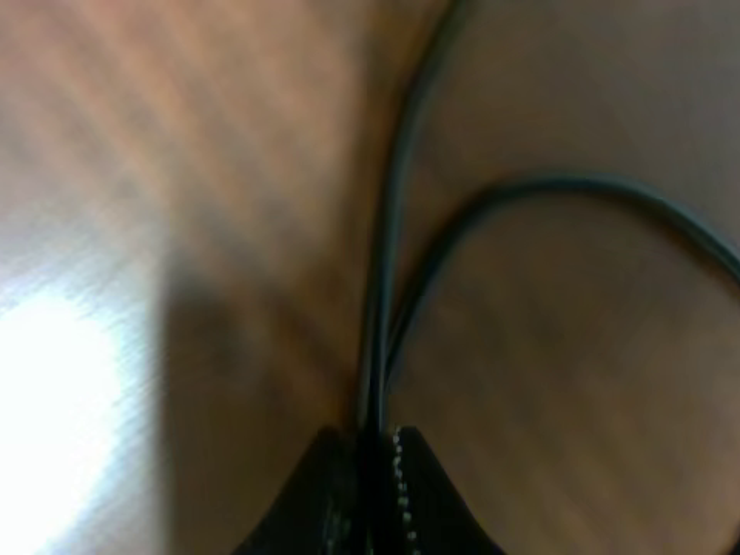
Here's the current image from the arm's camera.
From the camera's viewpoint, the closer of the spot at pixel column 272, row 326 and the spot at pixel column 625, row 487 is the spot at pixel column 272, row 326.
Relative to the camera, the spot at pixel column 415, row 446 sits at a depth of 82 mm.
Measured point to point, the spot at pixel column 272, row 326 and the spot at pixel column 415, row 446 are 35 mm apart.
The distance between the camera and the spot at pixel column 437, row 264 comes out to 102 mm.
The spot at pixel column 503, row 57 appears at a camera distance of 99 mm.
